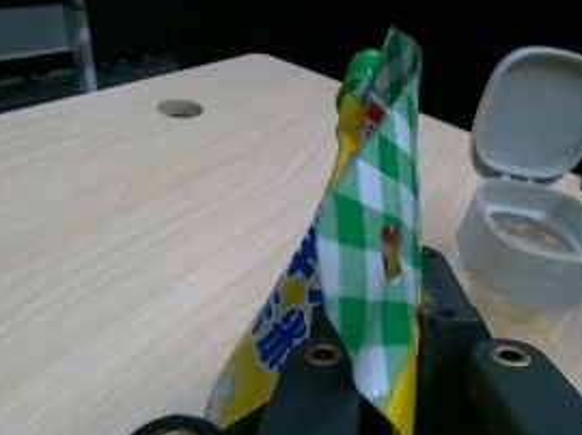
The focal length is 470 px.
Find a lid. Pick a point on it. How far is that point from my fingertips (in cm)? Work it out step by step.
Where the fingertips would meet: pixel (387, 282), depth: about 11.4 cm
Lid: pixel (548, 93), depth: about 27.5 cm
Forward = object depth - fingertip depth = 27.5 - 11.4 = 16.1 cm
Right of the fingertips: about 10.9 cm
Down from the fingertips: about -10.1 cm
Straight-line distance = sqrt(forward^2 + right^2 + down^2) = sqrt(16.1^2 + 10.9^2 + (-10.1)^2) = 21.9 cm
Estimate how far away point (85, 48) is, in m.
1.720
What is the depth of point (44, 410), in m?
0.231
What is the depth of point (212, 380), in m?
0.263
